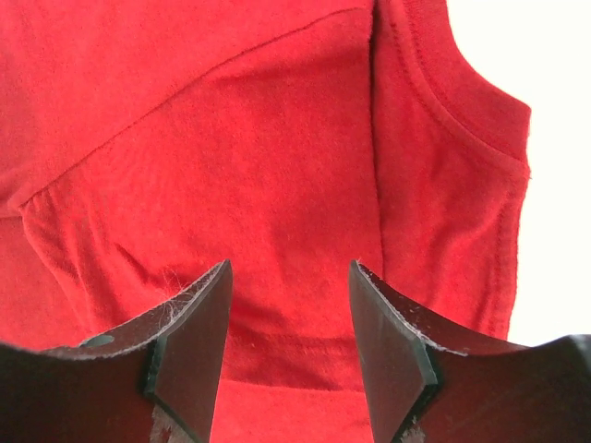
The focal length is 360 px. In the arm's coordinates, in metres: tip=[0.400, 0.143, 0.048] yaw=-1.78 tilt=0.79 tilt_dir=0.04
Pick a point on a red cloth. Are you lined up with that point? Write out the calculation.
Red cloth: pixel (286, 138)
Going straight down, the gripper lands at: (304, 258)
Gap right in the image ≈ -0.007 m
Gap up in the image ≈ 0.058 m
Image right, in the arm's axes = (cos(yaw), sin(yaw)) = (cos(-1.78), sin(-1.78)) = (-0.208, -0.978)
Image up, in the arm's axes = (-sin(yaw), cos(yaw)) = (0.978, -0.208)
Move = gap right × image right + gap up × image up = -0.007 × (-0.208, -0.978) + 0.058 × (0.978, -0.208) = (0.058, -0.005) m
Goal = tip + move = (0.400, 0.143) + (0.058, -0.005) = (0.458, 0.138) m
Distance to move = √(0.058² + (-0.005)²) = 0.058 m
Lined up (within 0.02 m)? 0.058 ≥ 0.02, so no
